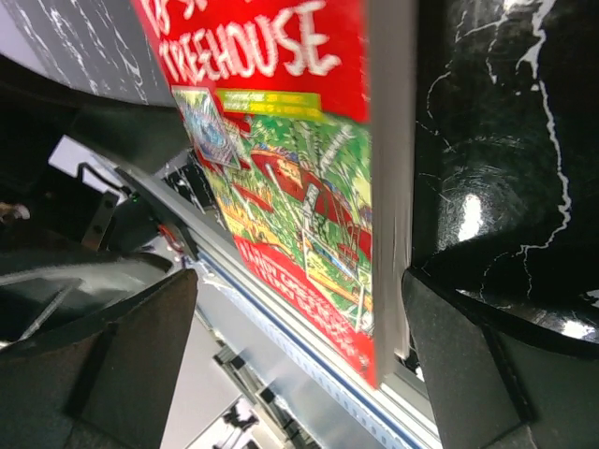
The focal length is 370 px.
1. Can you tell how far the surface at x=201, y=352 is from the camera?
248.5 cm
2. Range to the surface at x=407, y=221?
12.6 cm
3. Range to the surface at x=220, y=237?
34.5 cm
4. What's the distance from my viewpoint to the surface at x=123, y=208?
45.9 cm
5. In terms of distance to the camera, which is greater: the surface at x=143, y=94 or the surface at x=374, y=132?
the surface at x=143, y=94
